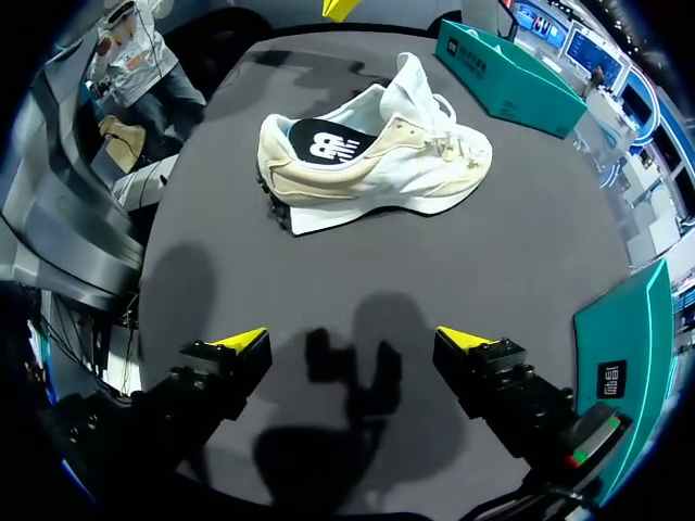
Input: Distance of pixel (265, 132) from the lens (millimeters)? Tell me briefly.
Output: The z-distance from the camera to pixel (265, 132) is 159 mm.
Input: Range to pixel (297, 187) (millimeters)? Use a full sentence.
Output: From where the picture was taken, pixel (297, 187) is about 195 mm away.
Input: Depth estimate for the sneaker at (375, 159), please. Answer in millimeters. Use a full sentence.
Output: The distance between the lens and the sneaker at (375, 159) is 181 mm.
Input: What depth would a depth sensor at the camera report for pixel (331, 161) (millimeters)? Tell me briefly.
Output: The camera's distance to pixel (331, 161) comes out to 201 mm.
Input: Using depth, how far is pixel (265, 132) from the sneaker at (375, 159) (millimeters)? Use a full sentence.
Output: The Euclidean distance from pixel (265, 132) to the sneaker at (375, 159) measures 93 mm.
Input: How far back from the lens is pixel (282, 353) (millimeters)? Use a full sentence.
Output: From where the picture was taken, pixel (282, 353) is about 203 mm away.
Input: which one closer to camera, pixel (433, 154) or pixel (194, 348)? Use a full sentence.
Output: Of pixel (194, 348) and pixel (433, 154), the one nearer the lens is pixel (194, 348).
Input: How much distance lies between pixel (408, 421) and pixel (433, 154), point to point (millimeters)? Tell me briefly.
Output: The distance from pixel (408, 421) to pixel (433, 154) is 268 mm.
